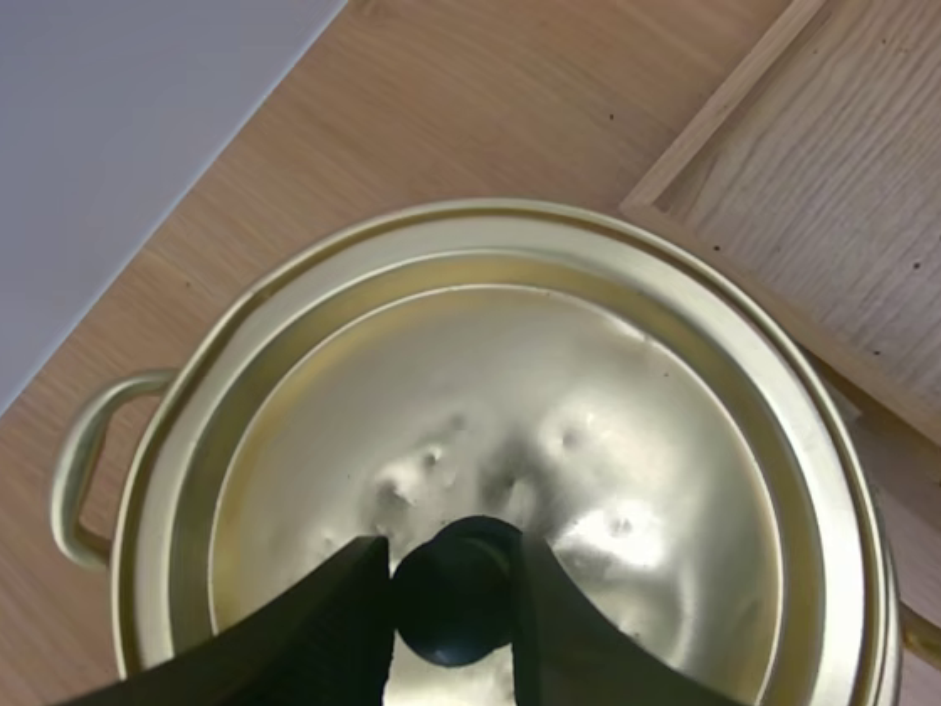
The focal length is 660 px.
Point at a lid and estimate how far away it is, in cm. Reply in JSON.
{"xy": [521, 362], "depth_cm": 15.1}
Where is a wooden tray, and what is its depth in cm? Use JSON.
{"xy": [857, 175], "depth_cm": 21.2}
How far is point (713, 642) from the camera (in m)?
0.137
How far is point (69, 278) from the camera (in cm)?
25.6
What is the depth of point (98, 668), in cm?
23.6
